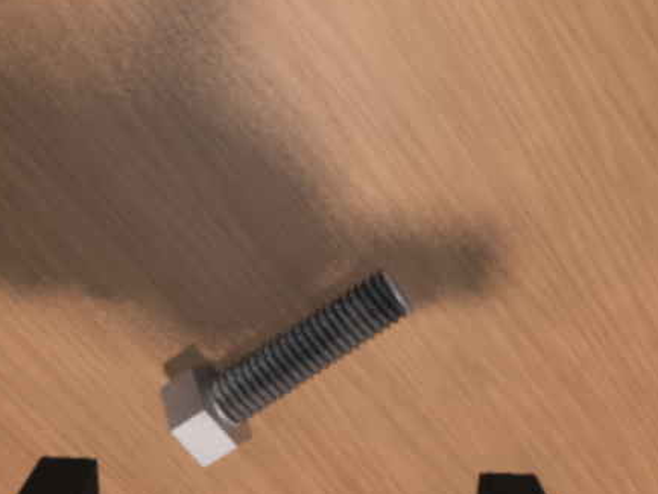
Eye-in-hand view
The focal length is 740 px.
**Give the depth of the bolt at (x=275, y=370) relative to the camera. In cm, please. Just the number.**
20.0

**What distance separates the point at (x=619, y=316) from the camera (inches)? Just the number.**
8.8

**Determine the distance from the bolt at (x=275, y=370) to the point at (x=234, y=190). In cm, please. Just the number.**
5.0

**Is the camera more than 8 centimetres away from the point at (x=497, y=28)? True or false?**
True.

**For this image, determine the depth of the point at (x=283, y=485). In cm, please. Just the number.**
23.6

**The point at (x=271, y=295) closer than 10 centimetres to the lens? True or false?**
False.

